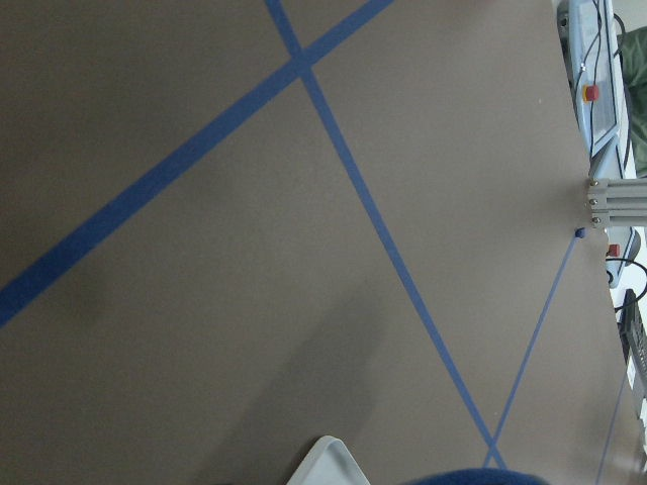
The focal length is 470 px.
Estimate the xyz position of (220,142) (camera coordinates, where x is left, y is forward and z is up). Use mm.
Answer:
(50, 227, 49)

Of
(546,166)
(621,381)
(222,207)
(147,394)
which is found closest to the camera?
(147,394)

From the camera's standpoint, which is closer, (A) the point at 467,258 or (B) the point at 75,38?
(B) the point at 75,38

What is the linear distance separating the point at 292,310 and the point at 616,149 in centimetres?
104.8

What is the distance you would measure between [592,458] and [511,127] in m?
0.566

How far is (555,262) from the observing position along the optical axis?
1.878ft

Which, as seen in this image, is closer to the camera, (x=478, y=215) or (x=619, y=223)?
(x=478, y=215)

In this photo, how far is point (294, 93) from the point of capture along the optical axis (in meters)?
0.259

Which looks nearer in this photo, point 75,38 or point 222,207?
point 75,38

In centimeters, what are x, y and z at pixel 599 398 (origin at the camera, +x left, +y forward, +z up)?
(-43.6, 74.0, -24.3)

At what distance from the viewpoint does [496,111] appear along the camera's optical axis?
44.3 cm

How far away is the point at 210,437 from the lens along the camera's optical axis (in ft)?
0.750

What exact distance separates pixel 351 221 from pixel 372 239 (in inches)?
0.98

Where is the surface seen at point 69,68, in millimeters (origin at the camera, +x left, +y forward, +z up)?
(96, 177, 67)

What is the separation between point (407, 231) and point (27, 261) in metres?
0.244

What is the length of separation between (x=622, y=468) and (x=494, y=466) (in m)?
0.609

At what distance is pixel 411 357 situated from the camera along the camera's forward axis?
354mm

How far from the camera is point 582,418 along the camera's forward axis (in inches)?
26.58

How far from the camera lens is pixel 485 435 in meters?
0.449

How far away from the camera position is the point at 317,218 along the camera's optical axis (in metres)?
0.277

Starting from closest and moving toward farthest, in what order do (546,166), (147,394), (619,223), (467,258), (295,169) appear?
1. (147,394)
2. (295,169)
3. (467,258)
4. (546,166)
5. (619,223)

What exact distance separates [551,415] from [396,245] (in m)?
0.396

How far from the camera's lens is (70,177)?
0.588 ft
